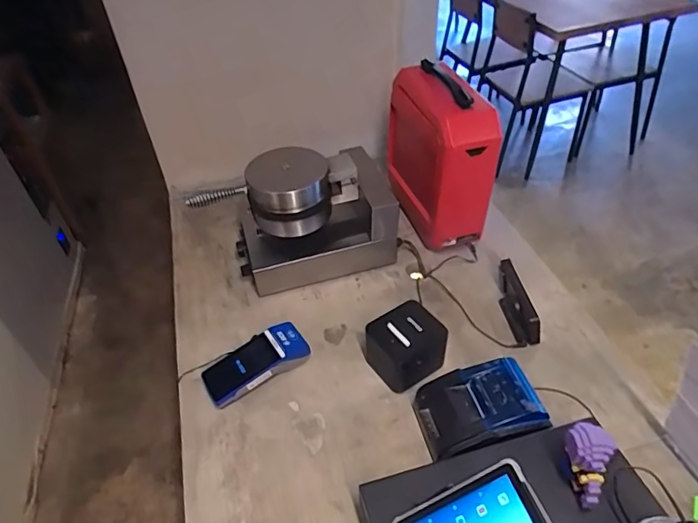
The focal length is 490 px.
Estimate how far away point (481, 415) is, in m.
0.73
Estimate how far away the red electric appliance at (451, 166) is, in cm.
109.5
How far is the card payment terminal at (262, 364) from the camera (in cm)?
93.3
